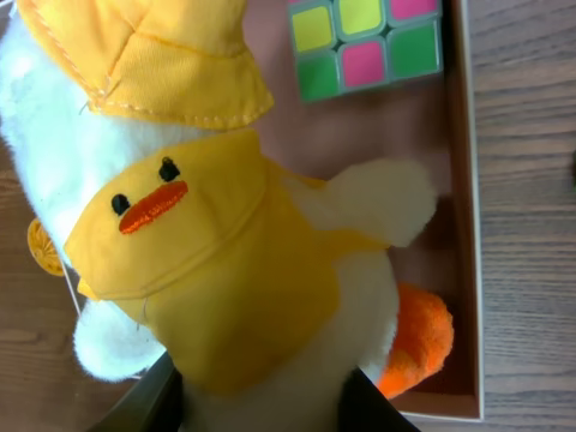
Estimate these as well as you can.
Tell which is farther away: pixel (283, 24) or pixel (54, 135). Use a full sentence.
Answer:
Between pixel (283, 24) and pixel (54, 135), the one lying at greater depth is pixel (283, 24).
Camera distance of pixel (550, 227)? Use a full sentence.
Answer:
Pixel (550, 227) lies at roughly 208 mm from the camera.
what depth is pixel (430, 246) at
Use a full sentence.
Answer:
The depth of pixel (430, 246) is 226 mm.
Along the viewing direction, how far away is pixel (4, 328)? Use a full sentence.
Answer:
From where the picture was taken, pixel (4, 328) is about 384 mm away.
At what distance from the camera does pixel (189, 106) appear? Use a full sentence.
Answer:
In this image, the depth of pixel (189, 106) is roughly 70 mm.
